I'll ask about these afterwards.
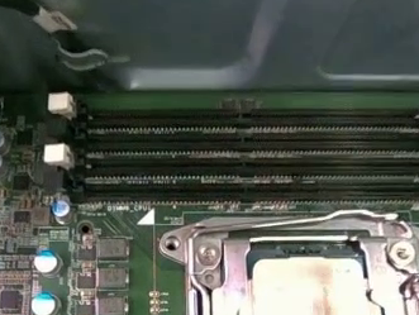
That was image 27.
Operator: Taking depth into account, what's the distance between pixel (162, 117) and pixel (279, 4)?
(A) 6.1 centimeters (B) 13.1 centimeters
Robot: (A)
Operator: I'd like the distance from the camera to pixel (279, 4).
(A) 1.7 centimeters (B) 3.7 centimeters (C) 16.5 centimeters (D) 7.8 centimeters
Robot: (C)
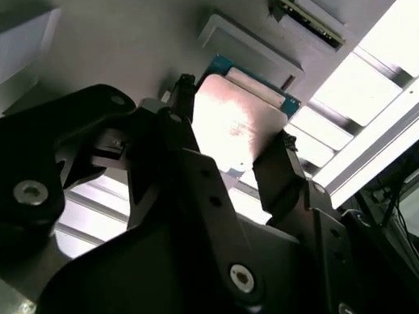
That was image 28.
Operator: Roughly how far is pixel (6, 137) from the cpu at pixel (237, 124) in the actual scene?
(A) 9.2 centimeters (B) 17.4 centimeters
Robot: (A)
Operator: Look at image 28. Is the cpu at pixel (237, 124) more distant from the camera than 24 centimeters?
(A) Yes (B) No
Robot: (B)
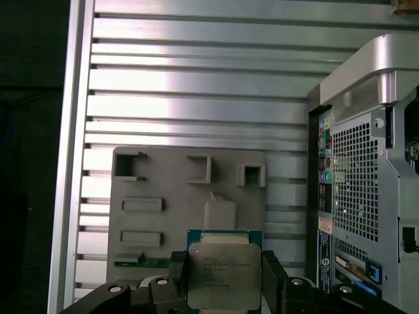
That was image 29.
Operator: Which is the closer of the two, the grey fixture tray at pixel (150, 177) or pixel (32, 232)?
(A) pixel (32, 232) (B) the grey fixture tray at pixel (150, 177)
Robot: (B)
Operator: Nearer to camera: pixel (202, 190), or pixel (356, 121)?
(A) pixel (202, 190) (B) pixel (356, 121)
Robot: (B)
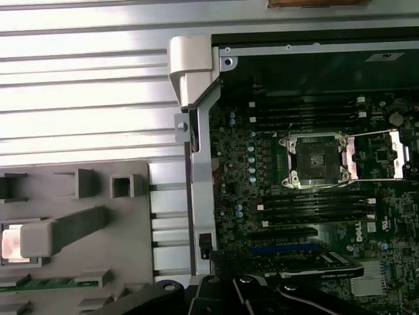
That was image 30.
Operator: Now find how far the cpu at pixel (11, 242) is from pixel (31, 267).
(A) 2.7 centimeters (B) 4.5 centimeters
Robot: (B)
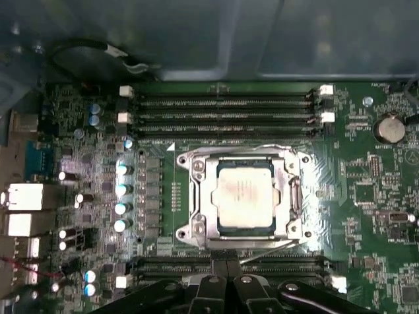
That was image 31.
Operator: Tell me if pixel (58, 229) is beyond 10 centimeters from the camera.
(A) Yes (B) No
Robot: (A)
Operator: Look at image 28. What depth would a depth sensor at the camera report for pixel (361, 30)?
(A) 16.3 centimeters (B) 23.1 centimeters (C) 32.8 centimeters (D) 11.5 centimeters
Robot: (A)
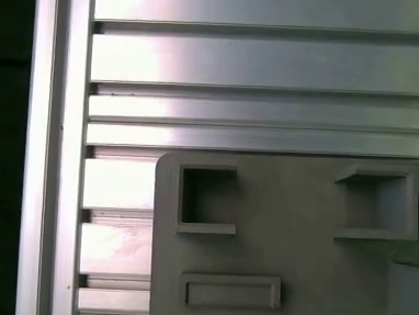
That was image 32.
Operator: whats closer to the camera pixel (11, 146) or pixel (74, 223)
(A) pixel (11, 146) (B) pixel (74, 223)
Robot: (B)
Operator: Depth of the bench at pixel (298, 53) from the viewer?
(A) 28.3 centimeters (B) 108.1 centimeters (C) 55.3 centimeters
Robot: (A)
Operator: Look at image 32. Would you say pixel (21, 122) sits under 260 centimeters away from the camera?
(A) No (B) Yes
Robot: (B)
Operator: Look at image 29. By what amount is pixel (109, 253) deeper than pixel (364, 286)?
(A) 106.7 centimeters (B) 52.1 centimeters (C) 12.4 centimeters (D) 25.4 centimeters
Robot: (C)
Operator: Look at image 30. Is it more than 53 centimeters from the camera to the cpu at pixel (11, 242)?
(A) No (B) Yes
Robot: (A)
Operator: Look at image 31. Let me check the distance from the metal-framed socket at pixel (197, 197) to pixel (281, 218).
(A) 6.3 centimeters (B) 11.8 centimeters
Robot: (A)
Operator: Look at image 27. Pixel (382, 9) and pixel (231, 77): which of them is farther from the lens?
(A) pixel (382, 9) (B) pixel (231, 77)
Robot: (B)
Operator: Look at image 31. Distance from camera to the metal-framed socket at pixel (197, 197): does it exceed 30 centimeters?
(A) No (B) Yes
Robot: (A)
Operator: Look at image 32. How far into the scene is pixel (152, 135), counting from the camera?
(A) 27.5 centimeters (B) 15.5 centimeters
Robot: (A)
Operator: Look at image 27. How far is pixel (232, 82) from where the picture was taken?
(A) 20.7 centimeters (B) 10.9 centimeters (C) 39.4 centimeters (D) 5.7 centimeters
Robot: (A)
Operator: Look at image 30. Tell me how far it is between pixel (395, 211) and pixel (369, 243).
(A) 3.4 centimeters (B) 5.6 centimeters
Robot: (B)
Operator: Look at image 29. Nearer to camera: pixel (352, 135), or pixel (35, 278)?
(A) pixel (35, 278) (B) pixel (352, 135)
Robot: (B)
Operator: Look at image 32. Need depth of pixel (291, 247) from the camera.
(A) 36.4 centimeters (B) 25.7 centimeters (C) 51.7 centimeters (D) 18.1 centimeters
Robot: (B)
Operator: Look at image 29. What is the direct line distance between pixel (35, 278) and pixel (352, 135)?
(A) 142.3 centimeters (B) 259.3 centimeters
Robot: (A)
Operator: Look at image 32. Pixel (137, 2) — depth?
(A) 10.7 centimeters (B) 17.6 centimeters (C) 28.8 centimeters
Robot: (C)
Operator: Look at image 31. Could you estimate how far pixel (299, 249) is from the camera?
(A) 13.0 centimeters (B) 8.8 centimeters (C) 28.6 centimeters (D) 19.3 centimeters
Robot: (D)
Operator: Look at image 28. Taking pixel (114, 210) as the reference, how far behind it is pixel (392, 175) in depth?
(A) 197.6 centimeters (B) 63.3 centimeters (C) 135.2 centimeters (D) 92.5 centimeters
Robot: (D)
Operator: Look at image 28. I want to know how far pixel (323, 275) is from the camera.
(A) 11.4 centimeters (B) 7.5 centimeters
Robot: (B)
